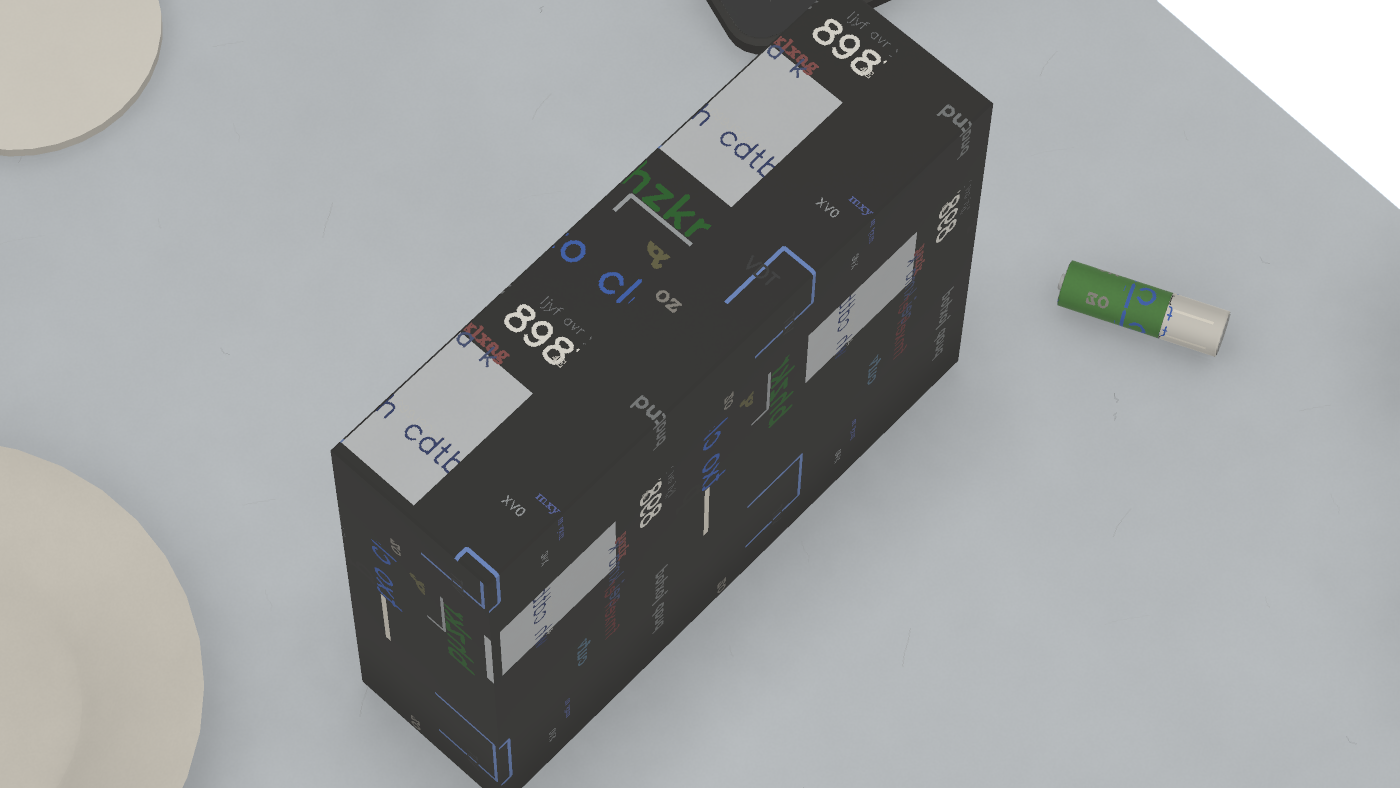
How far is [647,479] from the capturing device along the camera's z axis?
1209 mm

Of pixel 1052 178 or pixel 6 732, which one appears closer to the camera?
pixel 6 732

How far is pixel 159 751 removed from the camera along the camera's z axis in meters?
1.293

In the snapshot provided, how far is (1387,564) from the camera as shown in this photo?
133.8 centimetres

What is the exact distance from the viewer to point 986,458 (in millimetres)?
1352

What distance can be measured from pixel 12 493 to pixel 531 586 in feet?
0.684

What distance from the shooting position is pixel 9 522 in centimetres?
132.7

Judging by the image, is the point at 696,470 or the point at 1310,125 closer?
the point at 696,470

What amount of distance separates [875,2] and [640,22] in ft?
0.239

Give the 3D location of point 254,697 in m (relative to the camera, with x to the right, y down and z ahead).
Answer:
(-0.128, 0.087, 1.315)

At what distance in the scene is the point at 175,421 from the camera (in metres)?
1.354

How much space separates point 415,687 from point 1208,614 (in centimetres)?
23.4

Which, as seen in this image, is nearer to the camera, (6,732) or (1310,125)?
(6,732)

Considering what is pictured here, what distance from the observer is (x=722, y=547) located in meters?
1.302

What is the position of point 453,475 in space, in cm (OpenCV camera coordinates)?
(-6.3, 2.1, 117.7)

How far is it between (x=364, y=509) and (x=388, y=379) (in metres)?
0.170

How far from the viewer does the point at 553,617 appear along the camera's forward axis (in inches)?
48.15

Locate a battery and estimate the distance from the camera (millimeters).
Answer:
(1143,308), 1360 millimeters
